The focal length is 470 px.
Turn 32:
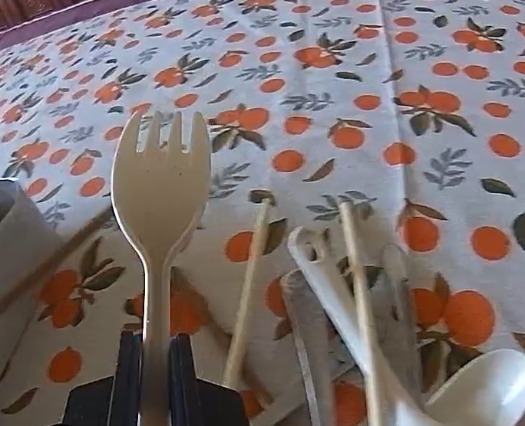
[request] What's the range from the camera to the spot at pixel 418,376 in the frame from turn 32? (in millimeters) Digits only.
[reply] 182
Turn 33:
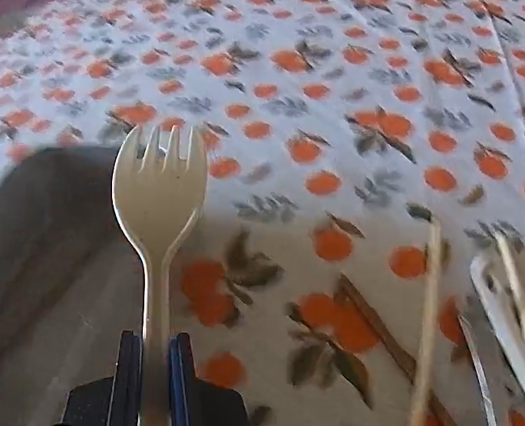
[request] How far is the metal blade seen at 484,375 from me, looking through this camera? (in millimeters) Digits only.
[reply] 195
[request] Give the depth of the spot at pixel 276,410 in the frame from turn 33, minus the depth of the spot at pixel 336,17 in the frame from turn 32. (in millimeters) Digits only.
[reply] -237
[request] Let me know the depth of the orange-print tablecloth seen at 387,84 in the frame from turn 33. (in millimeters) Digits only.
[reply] 371
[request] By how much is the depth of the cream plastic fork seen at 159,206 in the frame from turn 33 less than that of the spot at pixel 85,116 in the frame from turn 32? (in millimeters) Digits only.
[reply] 267
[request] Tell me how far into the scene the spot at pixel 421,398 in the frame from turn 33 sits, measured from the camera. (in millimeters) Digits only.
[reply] 195
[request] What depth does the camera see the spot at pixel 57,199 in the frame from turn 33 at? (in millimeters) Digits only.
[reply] 304
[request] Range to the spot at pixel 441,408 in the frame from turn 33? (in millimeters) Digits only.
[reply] 190
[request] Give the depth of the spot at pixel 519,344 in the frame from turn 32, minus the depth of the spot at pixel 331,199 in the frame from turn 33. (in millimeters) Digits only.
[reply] -111
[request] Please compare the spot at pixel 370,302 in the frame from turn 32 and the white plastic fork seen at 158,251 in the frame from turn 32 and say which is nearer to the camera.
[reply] white plastic fork seen at 158,251 in the frame from turn 32
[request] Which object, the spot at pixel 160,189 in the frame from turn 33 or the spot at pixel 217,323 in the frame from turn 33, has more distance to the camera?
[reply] spot at pixel 217,323 in the frame from turn 33
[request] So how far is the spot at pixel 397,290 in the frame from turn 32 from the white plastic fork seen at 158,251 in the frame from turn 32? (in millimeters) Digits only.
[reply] 121
